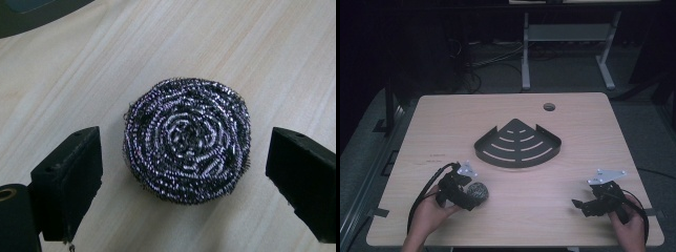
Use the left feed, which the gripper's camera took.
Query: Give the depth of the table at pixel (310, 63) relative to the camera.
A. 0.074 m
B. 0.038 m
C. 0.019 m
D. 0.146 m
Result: D
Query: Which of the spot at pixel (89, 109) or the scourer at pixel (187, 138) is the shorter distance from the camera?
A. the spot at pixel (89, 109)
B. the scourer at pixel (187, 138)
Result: B
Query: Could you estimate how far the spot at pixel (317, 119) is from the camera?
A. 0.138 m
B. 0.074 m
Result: A
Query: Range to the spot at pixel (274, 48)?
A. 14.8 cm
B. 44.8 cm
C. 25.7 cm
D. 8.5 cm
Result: A
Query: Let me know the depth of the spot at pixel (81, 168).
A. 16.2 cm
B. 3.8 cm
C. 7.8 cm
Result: C
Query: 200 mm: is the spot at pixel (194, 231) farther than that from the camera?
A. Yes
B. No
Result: B
